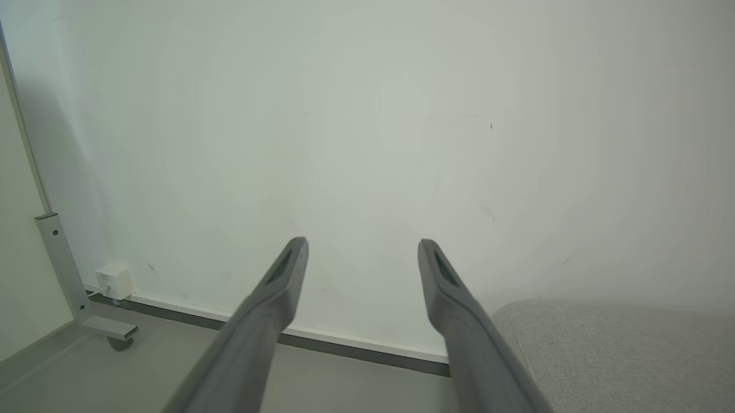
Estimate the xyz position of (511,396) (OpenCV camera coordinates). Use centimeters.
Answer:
(3.0, 3.3, 5.5)

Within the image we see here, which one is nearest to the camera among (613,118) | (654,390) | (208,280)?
(654,390)

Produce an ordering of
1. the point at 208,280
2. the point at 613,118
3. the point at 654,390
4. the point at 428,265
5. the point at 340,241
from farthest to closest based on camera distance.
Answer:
the point at 208,280 > the point at 340,241 > the point at 613,118 > the point at 654,390 > the point at 428,265

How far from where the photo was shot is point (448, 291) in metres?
0.082

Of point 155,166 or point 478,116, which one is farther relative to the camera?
point 155,166

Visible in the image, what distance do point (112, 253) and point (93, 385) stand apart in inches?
15.04

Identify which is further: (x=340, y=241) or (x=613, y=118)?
(x=340, y=241)

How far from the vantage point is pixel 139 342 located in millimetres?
782

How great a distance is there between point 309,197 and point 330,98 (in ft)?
0.683

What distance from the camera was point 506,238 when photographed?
0.551 meters

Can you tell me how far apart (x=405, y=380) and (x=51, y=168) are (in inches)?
46.23

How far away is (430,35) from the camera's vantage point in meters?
0.465

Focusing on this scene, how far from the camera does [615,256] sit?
1.672ft

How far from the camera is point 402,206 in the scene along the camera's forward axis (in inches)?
22.79

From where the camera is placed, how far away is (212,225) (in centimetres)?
71.4

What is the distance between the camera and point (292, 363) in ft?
2.404

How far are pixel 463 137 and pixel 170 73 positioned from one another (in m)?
0.638

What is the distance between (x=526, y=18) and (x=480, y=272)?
1.504 ft

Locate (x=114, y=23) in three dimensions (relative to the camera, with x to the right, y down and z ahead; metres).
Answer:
(-0.555, -0.465, 0.591)

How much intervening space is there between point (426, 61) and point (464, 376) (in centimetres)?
53.5

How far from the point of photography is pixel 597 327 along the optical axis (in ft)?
1.151

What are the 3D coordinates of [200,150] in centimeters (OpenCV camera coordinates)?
(-37.9, -18.6, 64.8)

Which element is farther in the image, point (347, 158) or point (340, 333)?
point (340, 333)
